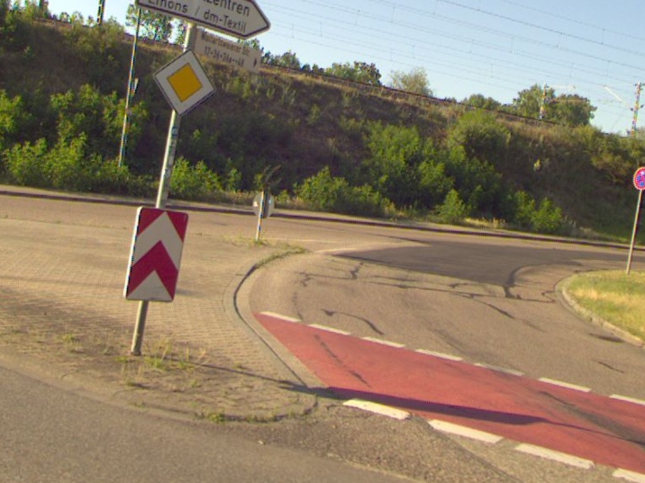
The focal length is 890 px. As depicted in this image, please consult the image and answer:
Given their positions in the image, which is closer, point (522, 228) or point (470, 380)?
point (470, 380)

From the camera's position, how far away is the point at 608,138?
5521 centimetres

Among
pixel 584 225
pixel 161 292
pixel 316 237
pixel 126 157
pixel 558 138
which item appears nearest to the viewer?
pixel 161 292

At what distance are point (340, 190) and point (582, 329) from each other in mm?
18584

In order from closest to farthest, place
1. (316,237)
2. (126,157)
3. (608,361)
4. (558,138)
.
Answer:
(608,361) → (316,237) → (126,157) → (558,138)

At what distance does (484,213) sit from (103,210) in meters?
22.4

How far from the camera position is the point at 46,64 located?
3509cm

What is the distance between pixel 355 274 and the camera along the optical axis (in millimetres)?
17467

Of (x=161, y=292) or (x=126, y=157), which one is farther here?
(x=126, y=157)

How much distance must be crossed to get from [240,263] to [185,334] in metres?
7.28

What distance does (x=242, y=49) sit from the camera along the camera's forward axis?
795 centimetres

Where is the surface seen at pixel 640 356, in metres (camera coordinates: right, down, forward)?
(4.51, 1.56, 12.99)

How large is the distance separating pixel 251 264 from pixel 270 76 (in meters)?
29.0

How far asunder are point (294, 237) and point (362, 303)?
396 inches

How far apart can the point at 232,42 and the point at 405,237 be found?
70.1ft

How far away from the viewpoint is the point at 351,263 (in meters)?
19.3

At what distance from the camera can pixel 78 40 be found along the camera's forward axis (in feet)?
123

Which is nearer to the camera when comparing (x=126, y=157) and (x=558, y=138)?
(x=126, y=157)

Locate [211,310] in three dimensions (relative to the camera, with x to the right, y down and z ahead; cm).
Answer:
(-135, 80, 1072)

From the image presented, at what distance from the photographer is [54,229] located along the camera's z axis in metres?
17.5

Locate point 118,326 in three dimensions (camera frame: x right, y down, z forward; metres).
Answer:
(-2.01, 0.80, 8.70)

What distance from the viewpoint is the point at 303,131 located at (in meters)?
40.8

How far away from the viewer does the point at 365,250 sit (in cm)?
2308
